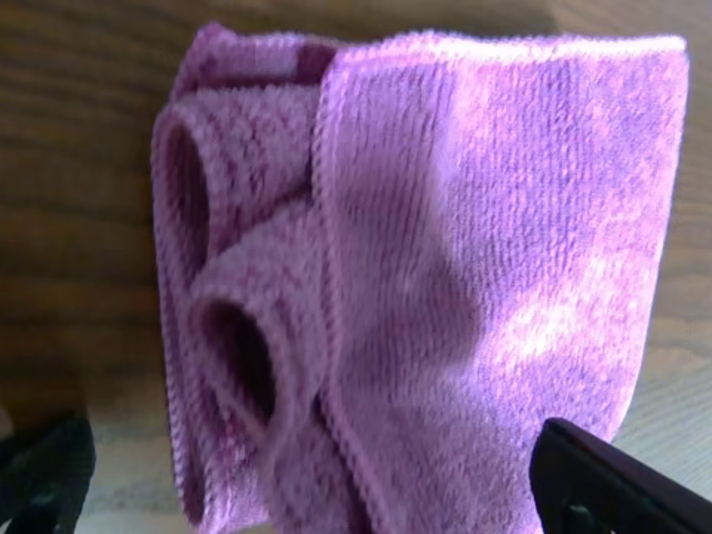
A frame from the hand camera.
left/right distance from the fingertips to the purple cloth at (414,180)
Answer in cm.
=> Right 2 cm
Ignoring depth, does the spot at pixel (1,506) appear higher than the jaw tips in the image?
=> No
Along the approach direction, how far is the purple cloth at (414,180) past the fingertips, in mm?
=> Approx. 24 mm
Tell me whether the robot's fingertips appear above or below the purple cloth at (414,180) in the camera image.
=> Below
